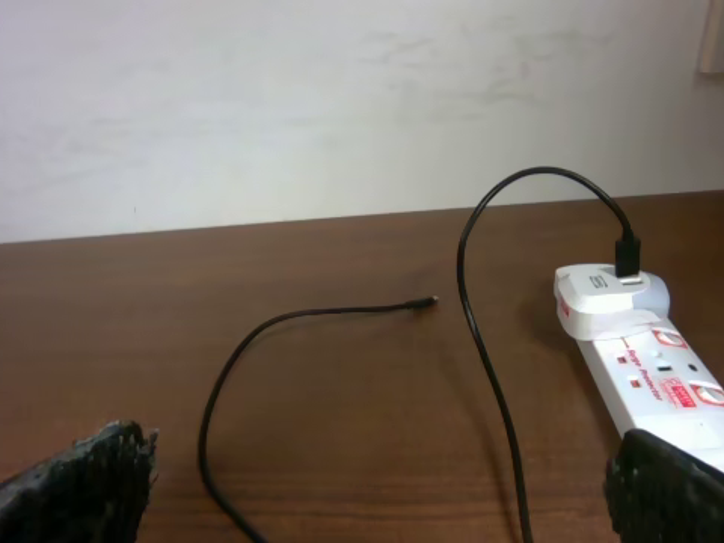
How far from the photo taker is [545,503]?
261 mm

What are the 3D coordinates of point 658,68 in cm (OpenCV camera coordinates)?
(32.6, -22.3, 51.8)

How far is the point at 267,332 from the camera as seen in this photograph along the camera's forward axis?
17.04 inches

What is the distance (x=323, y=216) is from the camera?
2.087 ft

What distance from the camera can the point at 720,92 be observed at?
524 millimetres

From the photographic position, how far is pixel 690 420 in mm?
263

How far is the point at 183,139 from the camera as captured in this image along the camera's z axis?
0.600 m

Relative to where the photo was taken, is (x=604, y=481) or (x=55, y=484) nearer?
(x=55, y=484)

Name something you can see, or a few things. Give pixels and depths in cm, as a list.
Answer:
- bright white wall (208, 104): 57.7 cm

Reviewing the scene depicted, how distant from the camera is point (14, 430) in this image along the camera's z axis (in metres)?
0.364

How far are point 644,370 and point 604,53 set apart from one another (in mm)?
379

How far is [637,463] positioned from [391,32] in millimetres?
528

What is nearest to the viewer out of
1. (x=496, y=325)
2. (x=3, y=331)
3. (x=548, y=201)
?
(x=496, y=325)

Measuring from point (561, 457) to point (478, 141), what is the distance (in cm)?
39.3

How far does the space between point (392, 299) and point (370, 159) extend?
214 mm

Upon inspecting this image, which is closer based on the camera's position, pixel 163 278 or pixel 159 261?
pixel 163 278

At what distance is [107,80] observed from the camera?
0.572 meters

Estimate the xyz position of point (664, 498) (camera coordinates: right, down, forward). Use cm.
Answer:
(4.9, 3.7, 7.6)
